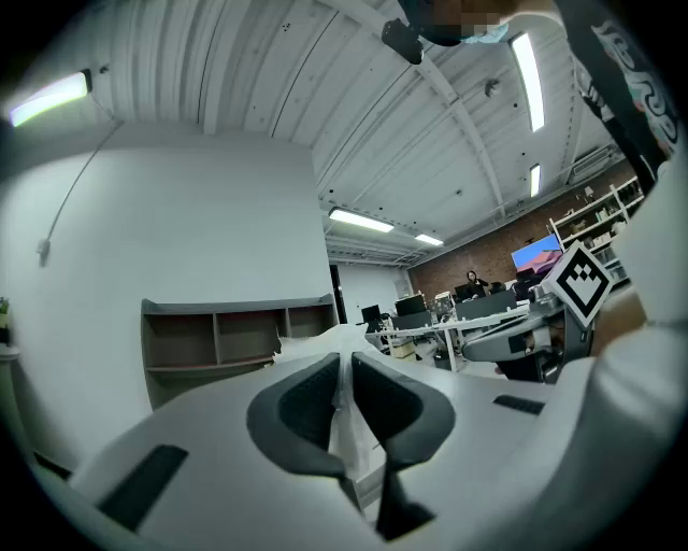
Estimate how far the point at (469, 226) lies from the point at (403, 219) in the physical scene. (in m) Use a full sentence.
The estimated distance from the point at (469, 226) to the point at (403, 219) is 1.95 metres.
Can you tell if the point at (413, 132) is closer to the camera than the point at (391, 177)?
yes
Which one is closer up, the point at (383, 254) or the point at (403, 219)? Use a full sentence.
Looking at the point at (383, 254) and the point at (403, 219), the camera sits closer to the point at (403, 219).
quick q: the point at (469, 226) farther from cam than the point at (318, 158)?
yes
